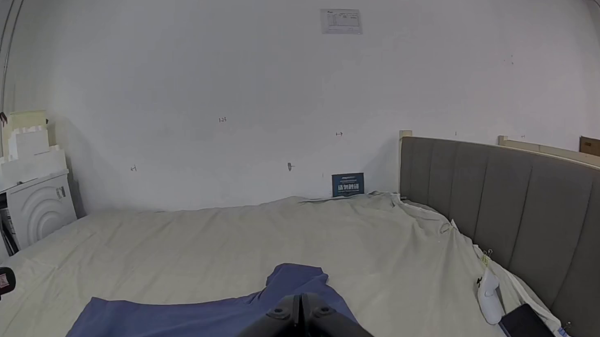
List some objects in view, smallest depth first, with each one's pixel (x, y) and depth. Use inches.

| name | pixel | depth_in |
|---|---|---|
| white handheld device | [491, 307] | 12.8 |
| dark blue sign | [351, 184] | 49.2 |

